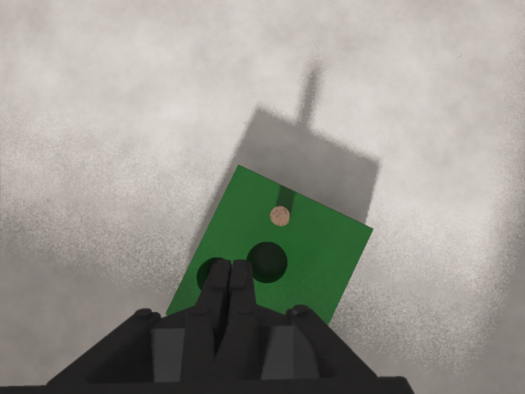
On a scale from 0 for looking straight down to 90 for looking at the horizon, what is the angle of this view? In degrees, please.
about 6°
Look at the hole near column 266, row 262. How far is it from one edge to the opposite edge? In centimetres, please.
about 3.3 cm
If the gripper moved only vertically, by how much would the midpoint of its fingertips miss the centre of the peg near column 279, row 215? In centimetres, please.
about 3.3 cm
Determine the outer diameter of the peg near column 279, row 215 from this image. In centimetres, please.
about 1.3 cm
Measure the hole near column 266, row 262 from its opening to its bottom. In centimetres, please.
about 3.5 cm
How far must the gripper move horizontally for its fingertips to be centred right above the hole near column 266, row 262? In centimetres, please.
about 0.7 cm
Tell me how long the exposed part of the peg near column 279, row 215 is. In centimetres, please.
about 5.1 cm
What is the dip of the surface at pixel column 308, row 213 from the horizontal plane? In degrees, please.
about 0°
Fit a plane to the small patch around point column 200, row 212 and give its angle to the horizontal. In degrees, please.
about 0°
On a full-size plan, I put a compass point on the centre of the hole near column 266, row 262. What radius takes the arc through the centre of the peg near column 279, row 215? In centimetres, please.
about 3.7 cm
